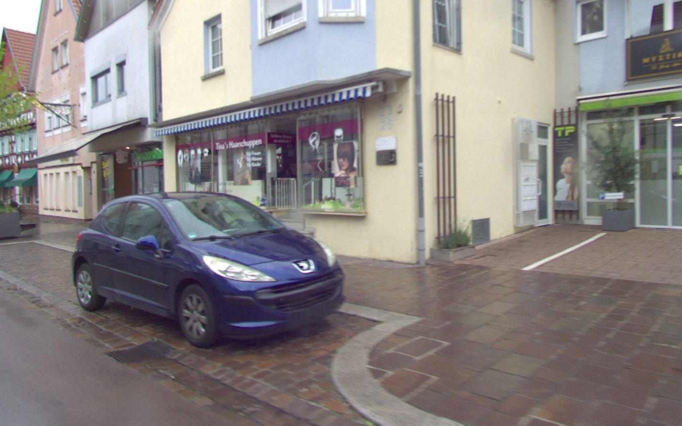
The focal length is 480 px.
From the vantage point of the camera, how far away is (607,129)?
10.8 metres

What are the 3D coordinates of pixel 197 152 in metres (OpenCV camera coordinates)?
(-3.95, -1.64, 13.07)

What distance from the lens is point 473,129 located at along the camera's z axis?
31.1 ft

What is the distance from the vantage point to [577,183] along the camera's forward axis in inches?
468

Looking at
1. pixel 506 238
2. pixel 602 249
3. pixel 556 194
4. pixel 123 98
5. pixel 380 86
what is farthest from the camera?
pixel 123 98

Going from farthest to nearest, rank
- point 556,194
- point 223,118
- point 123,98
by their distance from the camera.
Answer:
point 123,98
point 556,194
point 223,118

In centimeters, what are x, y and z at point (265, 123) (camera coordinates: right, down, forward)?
(-180, -210, 1136)

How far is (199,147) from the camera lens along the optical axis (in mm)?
13063

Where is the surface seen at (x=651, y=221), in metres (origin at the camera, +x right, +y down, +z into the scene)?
(7.32, 0.19, 11.12)

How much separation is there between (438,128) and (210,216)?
14.2 ft

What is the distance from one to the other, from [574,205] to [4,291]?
1225 cm

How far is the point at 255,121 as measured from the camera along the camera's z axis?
36.3ft

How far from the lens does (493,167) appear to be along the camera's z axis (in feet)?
33.0

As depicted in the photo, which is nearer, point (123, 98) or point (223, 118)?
point (223, 118)

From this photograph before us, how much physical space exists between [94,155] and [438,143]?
58.0 ft

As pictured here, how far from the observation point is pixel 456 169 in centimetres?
891

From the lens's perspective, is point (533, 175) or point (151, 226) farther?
point (533, 175)

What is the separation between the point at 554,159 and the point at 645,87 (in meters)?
2.57

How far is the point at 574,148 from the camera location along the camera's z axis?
11.9 metres

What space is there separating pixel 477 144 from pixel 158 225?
644 cm

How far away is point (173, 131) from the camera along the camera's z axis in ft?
43.6

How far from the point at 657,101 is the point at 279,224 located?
9625 mm

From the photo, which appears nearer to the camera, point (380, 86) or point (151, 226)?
point (151, 226)
